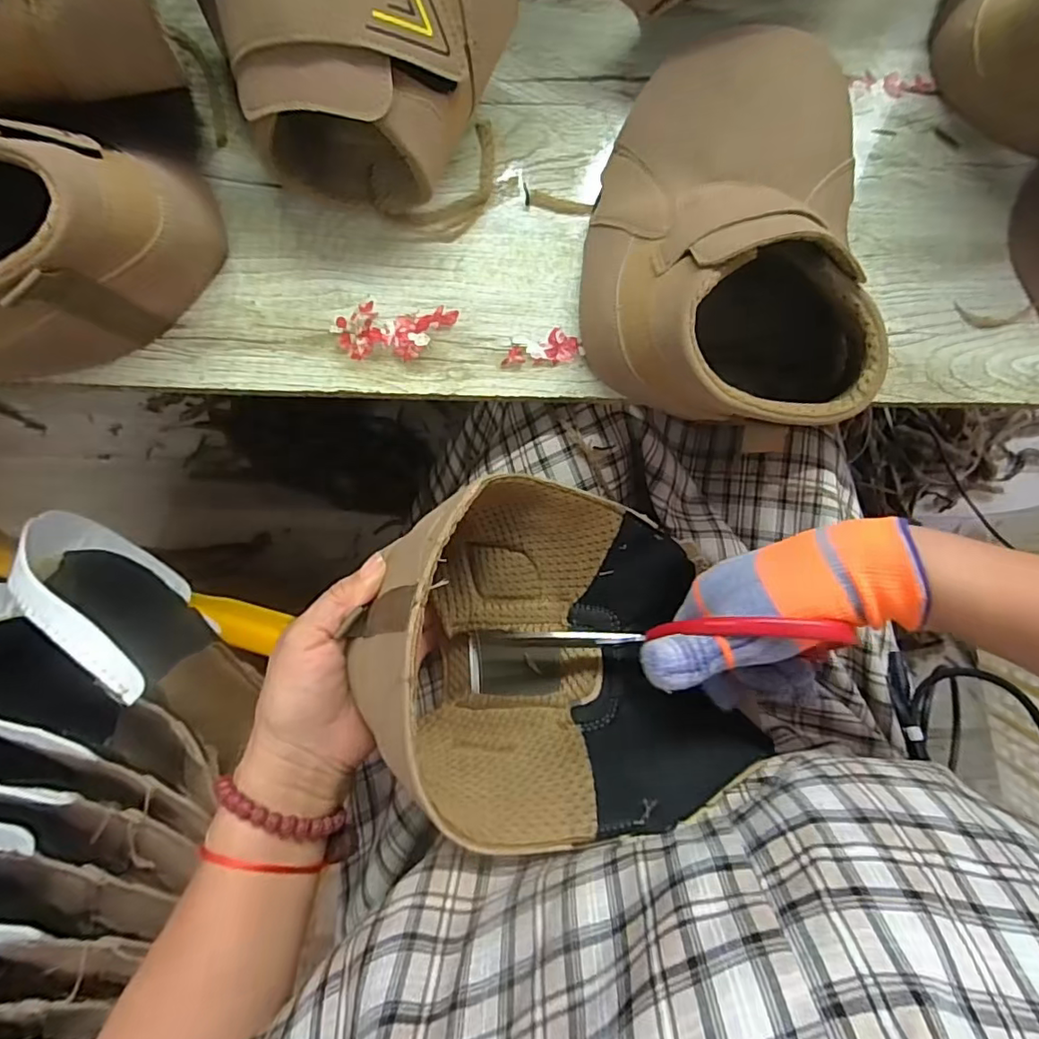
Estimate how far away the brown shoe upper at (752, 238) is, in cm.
30.3
